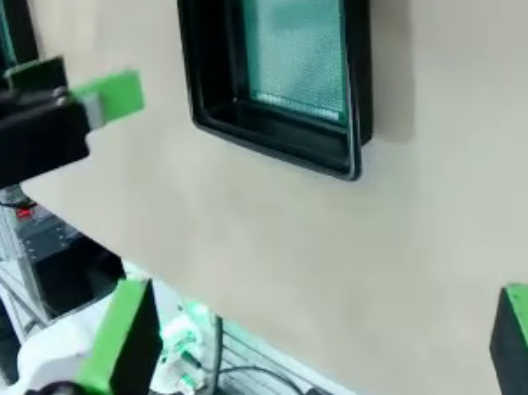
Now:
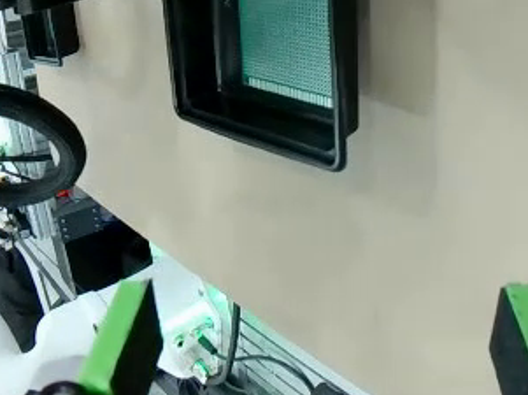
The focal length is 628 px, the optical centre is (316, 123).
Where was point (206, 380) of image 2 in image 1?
[192, 394]
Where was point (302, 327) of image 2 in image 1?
[296, 339]
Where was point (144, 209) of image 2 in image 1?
[121, 230]
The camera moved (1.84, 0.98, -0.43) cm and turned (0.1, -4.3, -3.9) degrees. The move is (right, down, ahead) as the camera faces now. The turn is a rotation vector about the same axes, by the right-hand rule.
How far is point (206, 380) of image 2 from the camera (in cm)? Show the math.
Same point in image 1: (192, 394)
Lens distortion: too large to triangulate
Depth by eye ≈ 86.2 cm
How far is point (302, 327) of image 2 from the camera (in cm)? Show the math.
Same point in image 1: (296, 339)
Lens distortion: too large to triangulate
Depth by eye ≈ 46.3 cm
